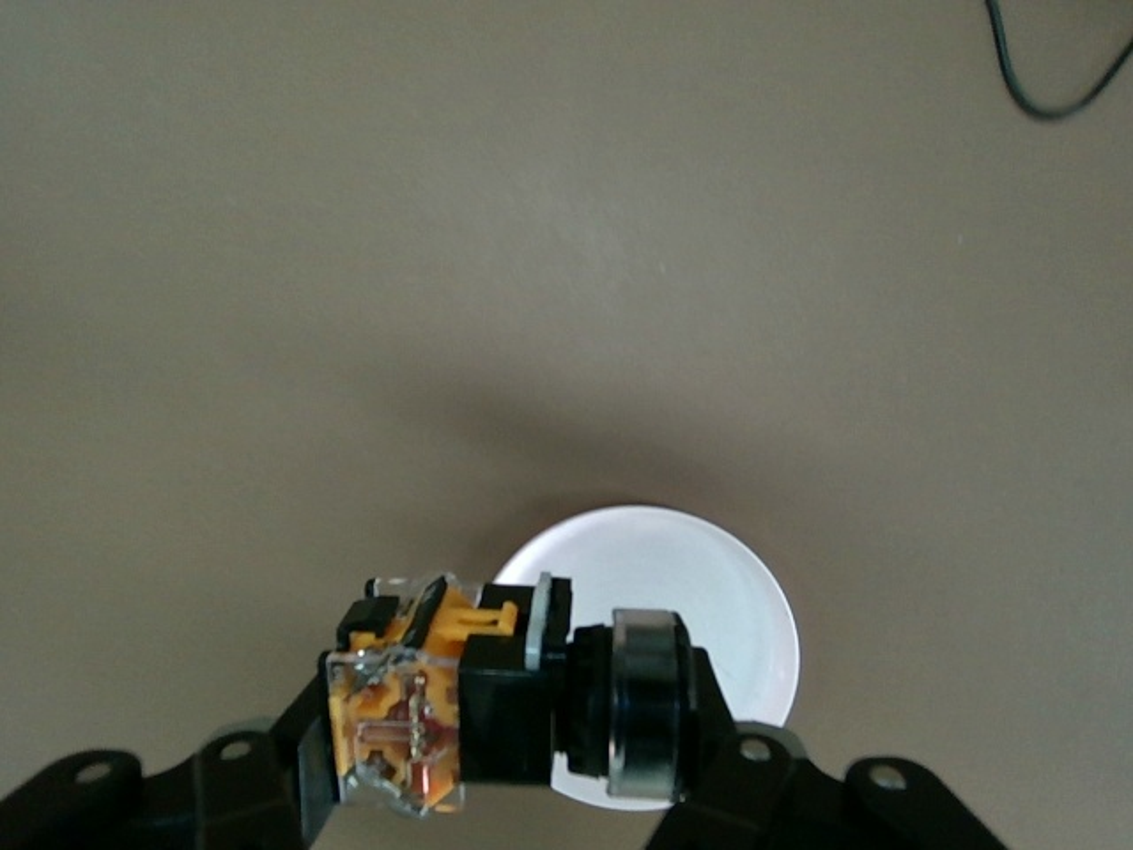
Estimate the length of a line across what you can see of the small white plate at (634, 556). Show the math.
Real span ≈ 16.0 cm
Edges: (553, 526), (799, 662)
Apparent span = √((799 - 553)² + (662 - 526)²) = 281 px
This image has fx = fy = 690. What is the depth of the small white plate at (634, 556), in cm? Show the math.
Depth = focal length · real span / apparent span = 690 · 16.0 / 281 = 39.3 cm
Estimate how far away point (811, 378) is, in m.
0.376
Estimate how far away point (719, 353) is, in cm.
37.6
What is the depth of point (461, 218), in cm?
36.9
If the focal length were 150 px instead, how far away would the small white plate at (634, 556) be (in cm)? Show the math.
Depth = focal length · real span / apparent span = 150 · 16.0 / 281 = 8.5 cm
